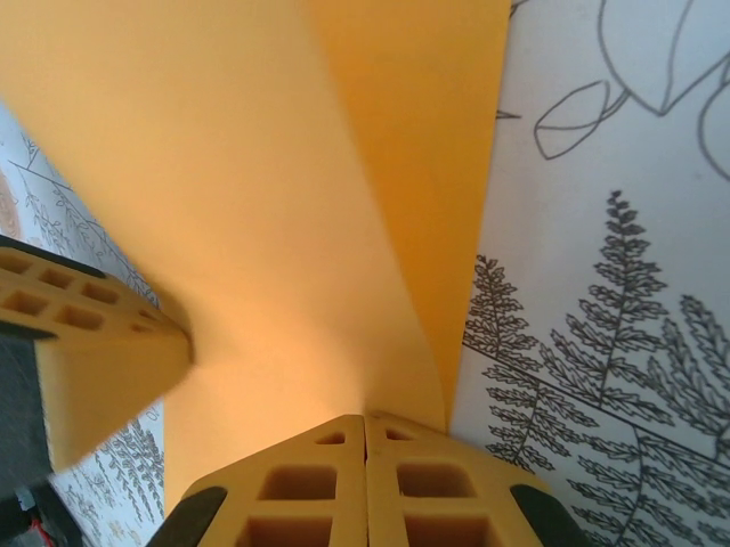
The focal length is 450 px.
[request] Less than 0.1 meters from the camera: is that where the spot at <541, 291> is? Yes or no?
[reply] yes
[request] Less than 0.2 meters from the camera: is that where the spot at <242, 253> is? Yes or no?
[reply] yes
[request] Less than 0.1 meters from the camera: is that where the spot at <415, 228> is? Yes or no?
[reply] yes
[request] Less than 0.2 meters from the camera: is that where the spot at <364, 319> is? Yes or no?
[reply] yes
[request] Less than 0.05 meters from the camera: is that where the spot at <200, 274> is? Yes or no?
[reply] no
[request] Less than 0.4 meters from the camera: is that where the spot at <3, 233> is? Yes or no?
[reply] yes
